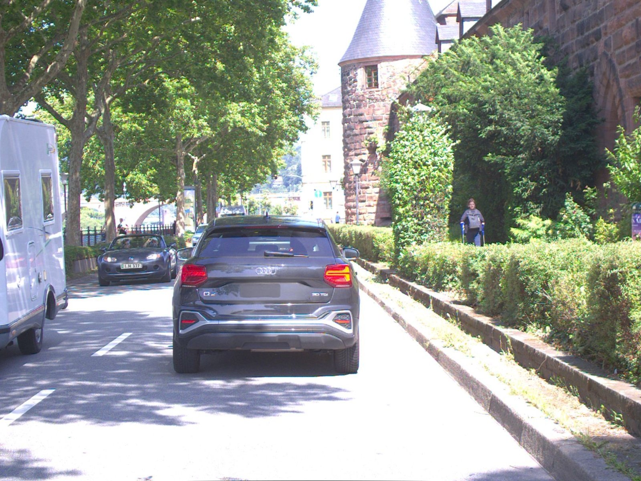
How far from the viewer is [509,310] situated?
50.7 ft

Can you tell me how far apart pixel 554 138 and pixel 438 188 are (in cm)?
970

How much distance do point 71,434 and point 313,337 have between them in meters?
3.12

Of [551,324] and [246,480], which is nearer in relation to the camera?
[246,480]

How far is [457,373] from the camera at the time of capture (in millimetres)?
13153

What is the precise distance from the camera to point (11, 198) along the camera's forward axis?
44.1ft

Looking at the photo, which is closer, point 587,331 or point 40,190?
point 587,331

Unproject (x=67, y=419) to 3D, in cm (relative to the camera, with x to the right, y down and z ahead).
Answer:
(-189, 133, 1026)

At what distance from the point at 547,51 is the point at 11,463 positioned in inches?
1284

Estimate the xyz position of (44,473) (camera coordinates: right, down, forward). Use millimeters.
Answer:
(-1652, 1383, 8197)

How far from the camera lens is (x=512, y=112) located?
1426 inches

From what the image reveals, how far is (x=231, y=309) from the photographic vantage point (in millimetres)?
12342

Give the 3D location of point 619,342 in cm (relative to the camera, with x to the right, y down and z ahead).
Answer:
(213, 72, 982)

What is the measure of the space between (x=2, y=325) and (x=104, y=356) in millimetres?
2285

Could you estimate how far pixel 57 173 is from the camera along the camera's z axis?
51.7 feet

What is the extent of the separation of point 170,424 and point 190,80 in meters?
63.3

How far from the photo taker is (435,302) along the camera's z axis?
67.5 ft

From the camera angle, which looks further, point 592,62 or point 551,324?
point 592,62

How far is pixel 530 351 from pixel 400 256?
19402 millimetres

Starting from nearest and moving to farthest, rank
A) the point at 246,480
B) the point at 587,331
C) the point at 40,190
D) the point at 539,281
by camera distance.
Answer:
1. the point at 246,480
2. the point at 587,331
3. the point at 539,281
4. the point at 40,190

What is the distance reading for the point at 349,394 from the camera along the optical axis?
1173cm

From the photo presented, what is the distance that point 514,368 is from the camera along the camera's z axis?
40.4ft

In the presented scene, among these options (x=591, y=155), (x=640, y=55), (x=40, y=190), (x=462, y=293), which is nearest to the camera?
(x=40, y=190)
